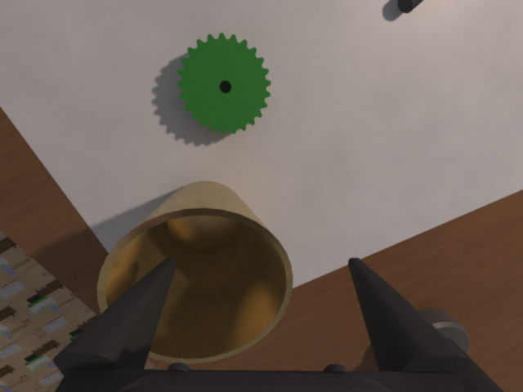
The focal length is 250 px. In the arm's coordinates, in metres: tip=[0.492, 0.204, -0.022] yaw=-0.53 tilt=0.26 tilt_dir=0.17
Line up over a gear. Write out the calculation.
Gear: pixel (216, 69)
Where the gripper would land: (247, 215)
Offset right in the image: about -0.012 m
Offset up in the image: about 0.079 m
Image right, in the arm's axes = (cos(yaw), sin(yaw)) = (cos(-0.53), sin(-0.53)) = (0.863, -0.506)
Image up, in the arm's axes = (-sin(yaw), cos(yaw)) = (0.506, 0.863)
Move = offset right * image right + offset up * image up = -0.012 * (0.863, -0.506) + 0.079 * (0.506, 0.863) = (0.030, 0.074) m
Goal = tip + move = (0.492, 0.204) + (0.030, 0.074) = (0.522, 0.278) m
Distance to move = sqrt(0.030^2 + 0.074^2) = 0.080 m
Lined up to begin with (within 0.02 m)? 0.080 >= 0.02, so no
